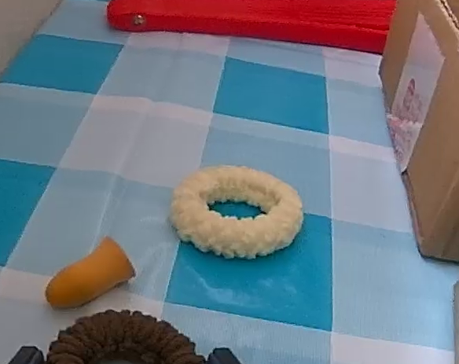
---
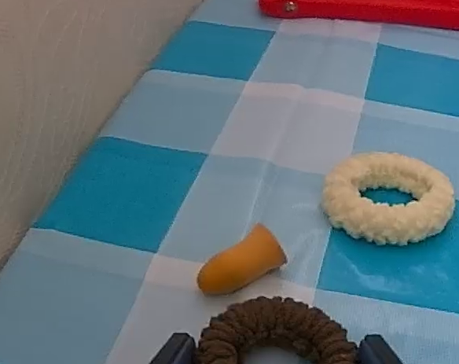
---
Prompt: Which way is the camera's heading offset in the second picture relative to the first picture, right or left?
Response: left

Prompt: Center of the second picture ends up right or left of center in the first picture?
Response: left

